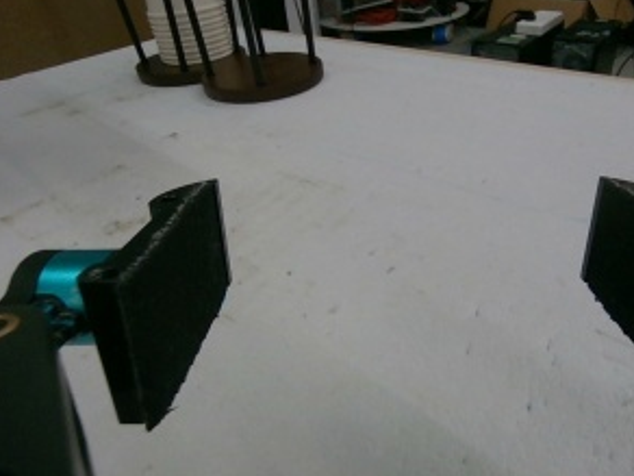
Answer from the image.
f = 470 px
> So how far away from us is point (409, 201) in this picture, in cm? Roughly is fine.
I'd estimate 24 cm.
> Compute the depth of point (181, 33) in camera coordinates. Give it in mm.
Roughly 443 mm.
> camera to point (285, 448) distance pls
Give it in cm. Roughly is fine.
About 15 cm from the camera.
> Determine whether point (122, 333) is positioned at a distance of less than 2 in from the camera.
No.
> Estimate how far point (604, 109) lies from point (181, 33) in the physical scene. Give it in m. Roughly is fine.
Approximately 0.36 m.
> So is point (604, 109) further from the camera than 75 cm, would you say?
No.
